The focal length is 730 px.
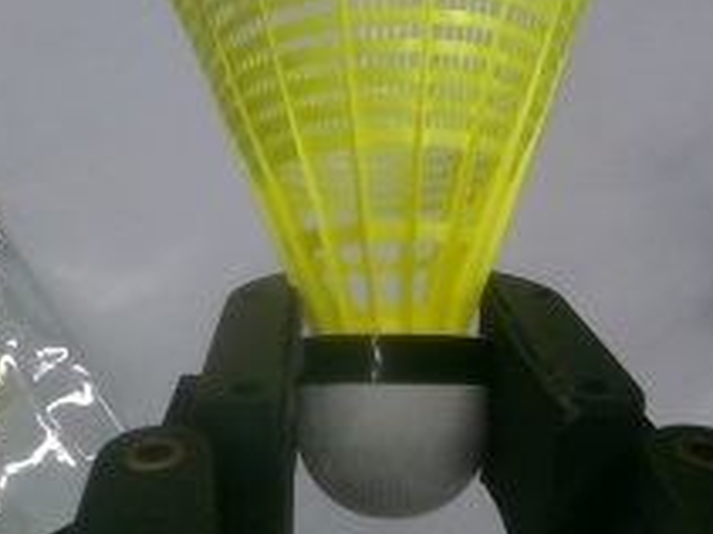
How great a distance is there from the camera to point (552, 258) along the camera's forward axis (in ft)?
1.417

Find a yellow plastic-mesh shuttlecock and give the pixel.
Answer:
(397, 106)

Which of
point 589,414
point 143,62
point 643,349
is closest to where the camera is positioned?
point 589,414

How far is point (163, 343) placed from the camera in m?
0.345

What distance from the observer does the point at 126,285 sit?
0.349 metres

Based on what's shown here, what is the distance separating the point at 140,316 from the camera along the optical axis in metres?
0.346

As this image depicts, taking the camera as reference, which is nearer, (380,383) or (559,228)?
(380,383)

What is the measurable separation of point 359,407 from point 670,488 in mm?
38

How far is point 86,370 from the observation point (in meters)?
0.329

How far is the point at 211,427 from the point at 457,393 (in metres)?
0.033

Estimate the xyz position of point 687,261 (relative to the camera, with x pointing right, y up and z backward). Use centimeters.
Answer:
(20.4, 0.3, -46.4)

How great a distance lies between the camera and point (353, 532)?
1.127 ft

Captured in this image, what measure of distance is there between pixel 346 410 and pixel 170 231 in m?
0.291

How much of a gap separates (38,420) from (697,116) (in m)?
0.451

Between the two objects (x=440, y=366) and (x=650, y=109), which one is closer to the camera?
(x=440, y=366)

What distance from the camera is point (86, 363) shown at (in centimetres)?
33.1

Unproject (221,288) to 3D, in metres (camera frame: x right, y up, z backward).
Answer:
(-0.068, -0.011, -0.363)

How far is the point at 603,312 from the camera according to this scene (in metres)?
0.431
